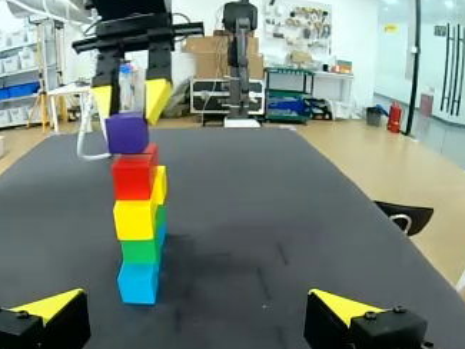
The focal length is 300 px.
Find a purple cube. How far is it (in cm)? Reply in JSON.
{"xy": [128, 128], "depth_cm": 23.5}
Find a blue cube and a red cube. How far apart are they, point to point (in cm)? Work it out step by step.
Blue cube: pixel (136, 278), depth: about 24.7 cm
Red cube: pixel (133, 170), depth: about 23.5 cm
Gap across the image: about 9.1 cm
Depth gap = 24.7 - 23.5 = 1.2 cm
Distance = sqrt(gap across the image^2 + depth gap^2) = sqrt(9.1^2 + 1.2^2) = 9.2 cm
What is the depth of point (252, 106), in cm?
388.0
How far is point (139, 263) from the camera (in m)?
0.258
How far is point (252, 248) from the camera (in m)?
0.334
